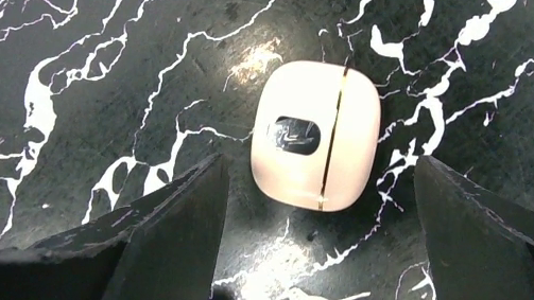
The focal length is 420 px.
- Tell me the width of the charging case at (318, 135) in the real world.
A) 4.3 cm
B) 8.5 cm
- A)
